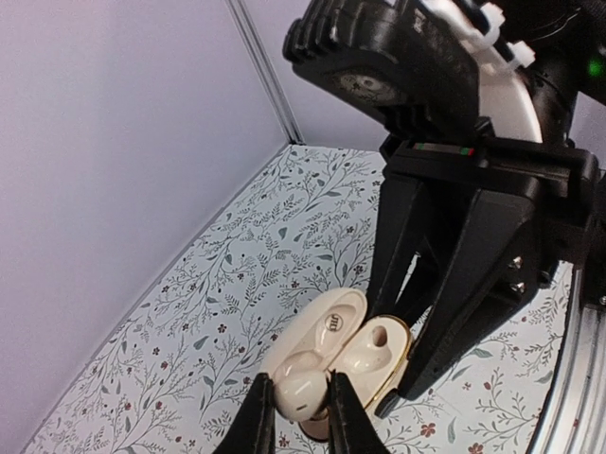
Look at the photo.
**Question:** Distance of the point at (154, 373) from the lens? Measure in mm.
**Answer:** Around 479mm

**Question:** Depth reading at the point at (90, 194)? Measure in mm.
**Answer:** Around 528mm

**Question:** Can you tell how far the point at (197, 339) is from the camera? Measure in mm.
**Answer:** Around 505mm

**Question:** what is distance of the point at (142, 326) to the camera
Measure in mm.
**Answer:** Around 567mm

